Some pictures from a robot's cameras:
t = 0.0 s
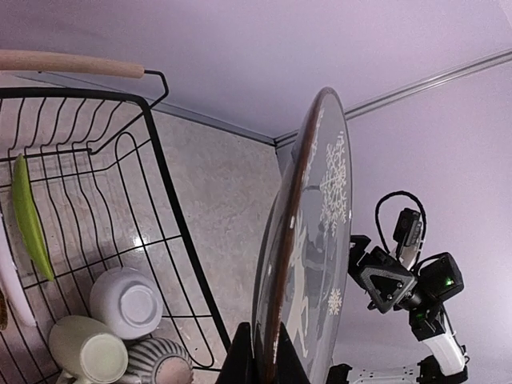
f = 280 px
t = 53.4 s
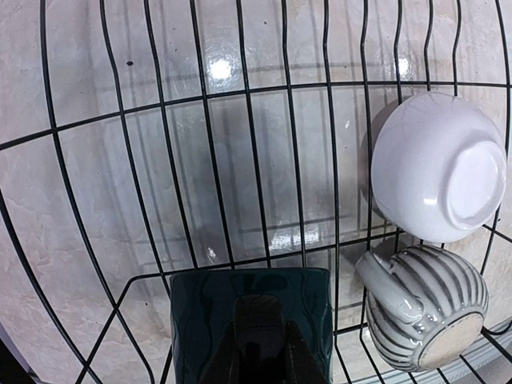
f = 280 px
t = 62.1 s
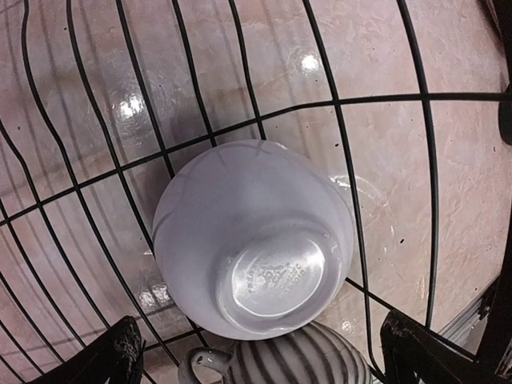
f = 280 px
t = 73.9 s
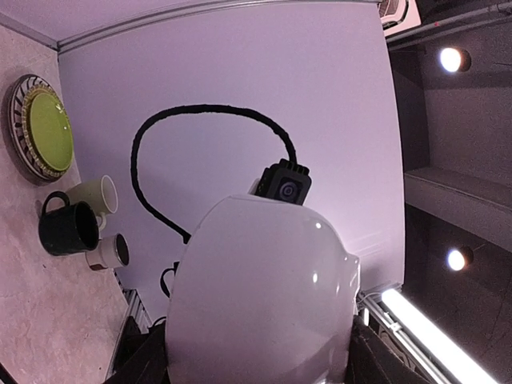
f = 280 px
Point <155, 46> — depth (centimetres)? 63.3
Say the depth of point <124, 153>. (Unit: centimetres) 67.8
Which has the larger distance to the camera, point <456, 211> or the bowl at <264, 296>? point <456, 211>
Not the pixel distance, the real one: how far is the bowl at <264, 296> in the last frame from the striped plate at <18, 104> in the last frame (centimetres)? 48.5
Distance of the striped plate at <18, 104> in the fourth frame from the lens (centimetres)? 32.2
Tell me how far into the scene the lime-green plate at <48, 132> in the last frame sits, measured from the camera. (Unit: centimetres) 40.1
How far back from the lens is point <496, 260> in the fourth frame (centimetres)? 193.4
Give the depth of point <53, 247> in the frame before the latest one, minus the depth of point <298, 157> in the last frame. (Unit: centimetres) -62.3
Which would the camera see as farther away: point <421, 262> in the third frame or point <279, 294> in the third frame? point <421, 262> in the third frame
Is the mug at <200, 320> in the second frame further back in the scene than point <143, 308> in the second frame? nope
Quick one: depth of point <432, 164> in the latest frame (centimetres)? 286.1
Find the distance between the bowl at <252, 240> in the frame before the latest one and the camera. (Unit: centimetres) 10.7
